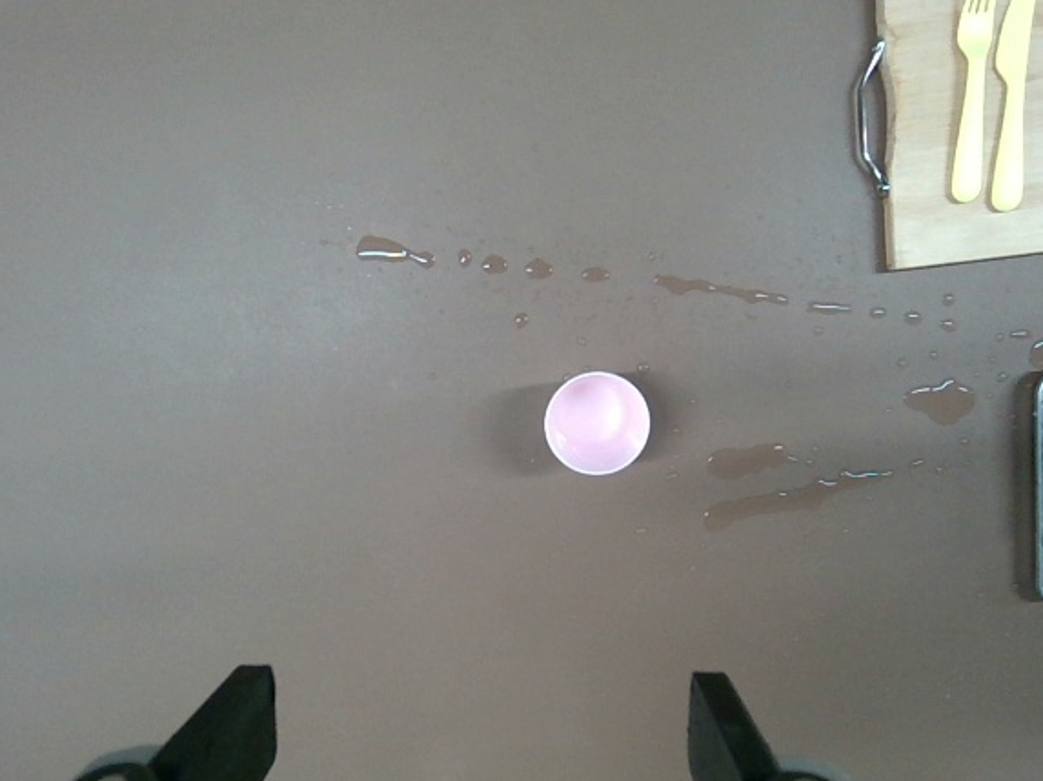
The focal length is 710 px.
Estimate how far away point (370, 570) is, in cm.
62.6
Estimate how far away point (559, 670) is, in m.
0.64
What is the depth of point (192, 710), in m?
0.65
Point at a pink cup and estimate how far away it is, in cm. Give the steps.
Pixel: (596, 425)
Edges: (545, 424), (650, 424)
Apparent size = 650 - 545 = 105 px
True size ~ 8.5 cm
Depth = focal length * true size / apparent size = 710 * 8.5 / 105 = 57.5 cm
